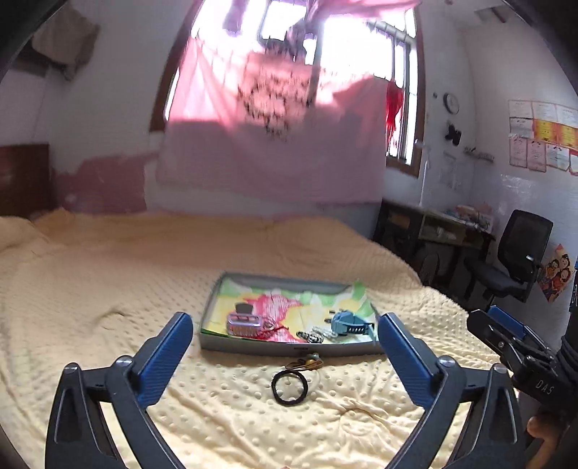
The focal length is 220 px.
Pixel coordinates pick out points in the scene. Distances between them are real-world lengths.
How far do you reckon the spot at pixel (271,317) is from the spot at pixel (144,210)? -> 1102mm
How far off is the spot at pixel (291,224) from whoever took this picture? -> 1126mm
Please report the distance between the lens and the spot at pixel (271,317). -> 437mm
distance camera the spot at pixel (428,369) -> 60mm
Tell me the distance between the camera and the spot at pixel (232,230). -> 1089mm
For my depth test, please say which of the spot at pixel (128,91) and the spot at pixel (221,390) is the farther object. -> the spot at pixel (128,91)
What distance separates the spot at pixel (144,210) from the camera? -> 1098mm
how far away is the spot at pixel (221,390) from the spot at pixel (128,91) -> 1531mm
